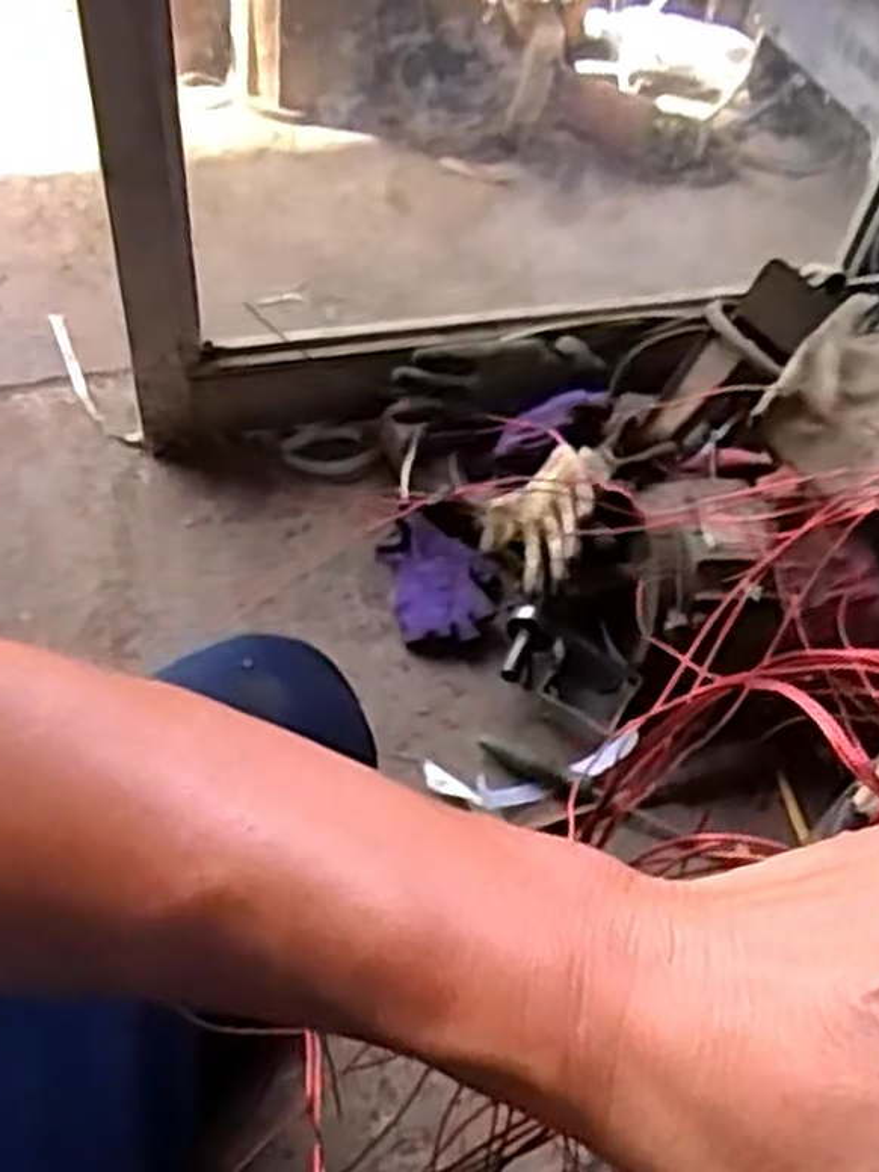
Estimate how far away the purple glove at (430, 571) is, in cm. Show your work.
Edge pixels: (417, 513), (452, 643)
Real size ≈ 12.2 cm
Apparent size = √((452 − 417)² + (643 − 513)²) = 135 px
Focal length ≈ 1190 px
Distance from the camera = focal length × real size ÷ apparent size = 1190 × 12.2 ÷ 135 = 107.5 cm
